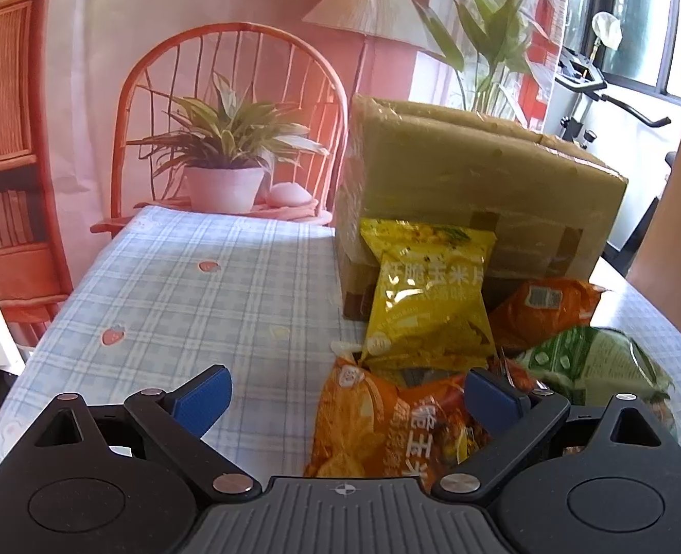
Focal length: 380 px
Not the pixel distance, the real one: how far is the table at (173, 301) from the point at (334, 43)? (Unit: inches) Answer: 18.8
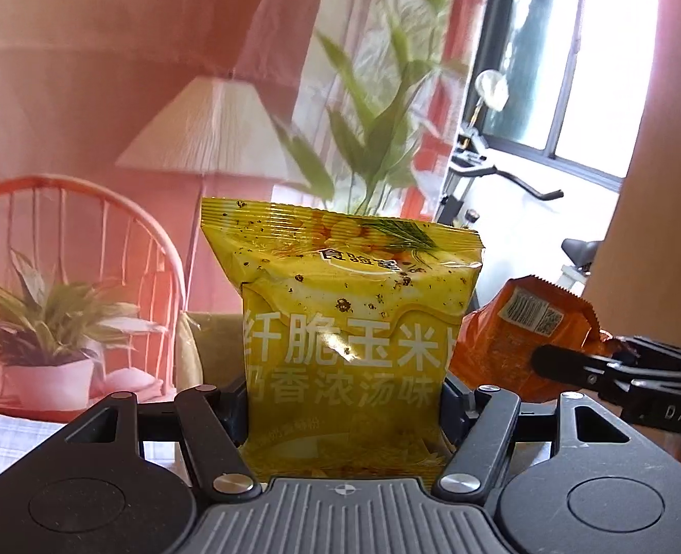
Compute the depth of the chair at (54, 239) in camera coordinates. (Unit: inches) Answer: 14.0
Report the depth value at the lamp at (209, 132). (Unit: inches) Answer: 16.8
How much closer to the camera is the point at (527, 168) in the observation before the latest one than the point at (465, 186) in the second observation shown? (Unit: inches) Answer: 42.0
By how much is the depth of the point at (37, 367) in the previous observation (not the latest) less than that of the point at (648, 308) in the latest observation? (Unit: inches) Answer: 8.1
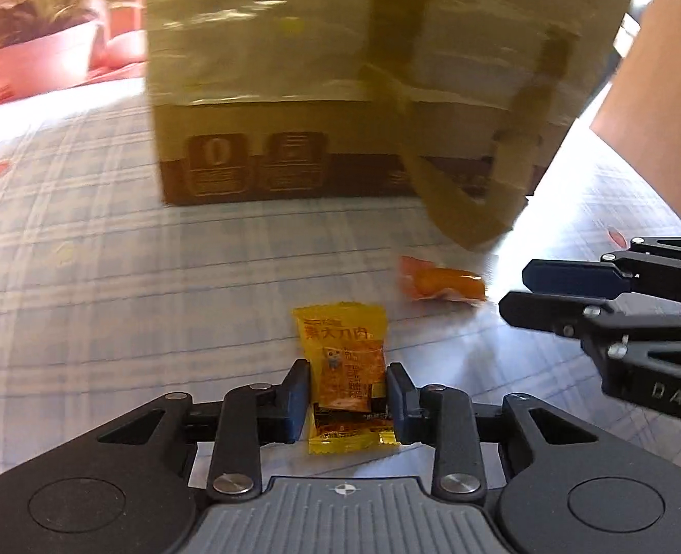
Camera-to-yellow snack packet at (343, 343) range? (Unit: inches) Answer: 5.8
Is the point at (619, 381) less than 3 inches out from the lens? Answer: No.
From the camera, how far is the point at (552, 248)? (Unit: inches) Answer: 10.4
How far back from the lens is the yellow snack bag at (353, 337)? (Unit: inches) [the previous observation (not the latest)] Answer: 4.2
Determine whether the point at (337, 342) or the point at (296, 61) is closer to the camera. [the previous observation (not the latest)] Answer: point at (337, 342)
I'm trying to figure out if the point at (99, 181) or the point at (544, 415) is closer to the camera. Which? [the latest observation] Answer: point at (544, 415)
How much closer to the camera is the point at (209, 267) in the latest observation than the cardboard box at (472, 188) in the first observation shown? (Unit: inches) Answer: 5.1
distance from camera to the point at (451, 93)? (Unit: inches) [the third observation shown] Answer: 7.7
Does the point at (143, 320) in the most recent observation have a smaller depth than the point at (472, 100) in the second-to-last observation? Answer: Yes.
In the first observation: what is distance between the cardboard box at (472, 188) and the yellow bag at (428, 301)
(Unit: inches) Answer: 4.4
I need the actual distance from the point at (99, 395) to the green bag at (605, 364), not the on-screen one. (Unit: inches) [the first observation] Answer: 16.0
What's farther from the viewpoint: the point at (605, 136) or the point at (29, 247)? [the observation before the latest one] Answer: point at (605, 136)
